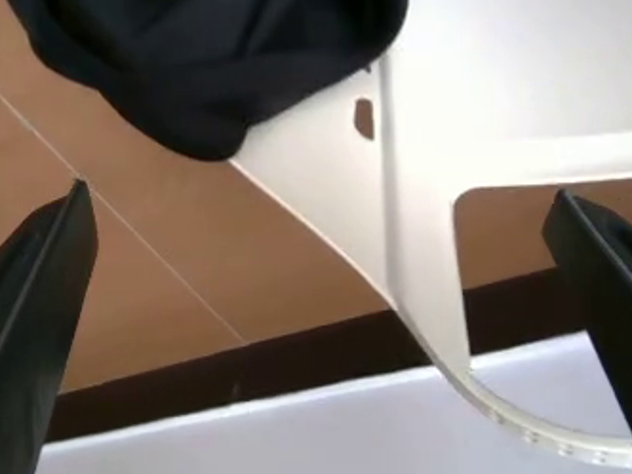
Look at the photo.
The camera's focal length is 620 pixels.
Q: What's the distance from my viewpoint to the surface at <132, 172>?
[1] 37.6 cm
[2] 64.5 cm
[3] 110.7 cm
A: 2
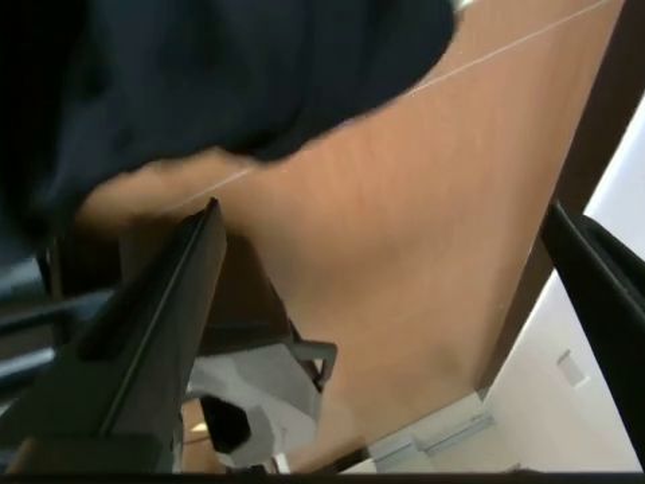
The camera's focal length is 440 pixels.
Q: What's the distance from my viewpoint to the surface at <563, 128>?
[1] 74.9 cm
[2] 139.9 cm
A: 1
